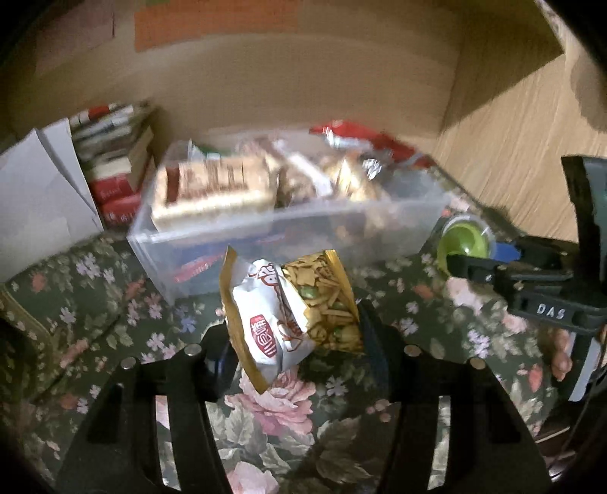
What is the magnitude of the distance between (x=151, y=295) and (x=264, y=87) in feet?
0.919

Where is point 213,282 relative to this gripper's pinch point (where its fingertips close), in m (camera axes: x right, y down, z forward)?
(-0.069, -0.006, 0.038)

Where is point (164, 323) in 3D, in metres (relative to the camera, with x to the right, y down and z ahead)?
(-0.106, 0.059, 0.148)

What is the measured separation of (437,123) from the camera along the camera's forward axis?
0.367 metres

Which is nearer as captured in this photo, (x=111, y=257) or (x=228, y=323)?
(x=228, y=323)

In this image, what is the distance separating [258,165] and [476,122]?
0.398 m

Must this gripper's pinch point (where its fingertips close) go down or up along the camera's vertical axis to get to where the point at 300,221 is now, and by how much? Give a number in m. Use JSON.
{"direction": "up", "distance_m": 0.050}

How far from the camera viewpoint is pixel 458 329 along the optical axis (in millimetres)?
154

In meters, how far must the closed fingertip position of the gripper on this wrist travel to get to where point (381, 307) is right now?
0.075

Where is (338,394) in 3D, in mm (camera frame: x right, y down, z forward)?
(22, 94, 124)

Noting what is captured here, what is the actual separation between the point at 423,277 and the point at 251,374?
17.7 centimetres

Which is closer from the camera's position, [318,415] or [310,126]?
[318,415]

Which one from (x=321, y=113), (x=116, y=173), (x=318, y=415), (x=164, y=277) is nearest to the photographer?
(x=318, y=415)

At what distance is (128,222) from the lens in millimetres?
193

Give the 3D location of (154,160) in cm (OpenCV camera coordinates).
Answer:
(-21.0, -11.9, 26.4)

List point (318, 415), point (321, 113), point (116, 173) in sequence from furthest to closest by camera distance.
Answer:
1. point (321, 113)
2. point (116, 173)
3. point (318, 415)

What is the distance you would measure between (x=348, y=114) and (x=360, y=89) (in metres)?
0.049

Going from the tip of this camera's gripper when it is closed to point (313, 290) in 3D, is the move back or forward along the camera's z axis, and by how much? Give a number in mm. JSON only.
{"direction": "back", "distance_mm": 23}

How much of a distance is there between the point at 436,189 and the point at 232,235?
0.180m

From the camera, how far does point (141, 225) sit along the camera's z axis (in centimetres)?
11.4

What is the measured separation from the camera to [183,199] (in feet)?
0.378

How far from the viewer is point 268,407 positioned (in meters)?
0.115

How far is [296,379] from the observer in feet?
0.428

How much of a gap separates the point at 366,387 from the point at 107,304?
21.7cm

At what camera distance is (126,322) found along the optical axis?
0.460ft

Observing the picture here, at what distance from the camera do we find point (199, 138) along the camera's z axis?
0.276 m
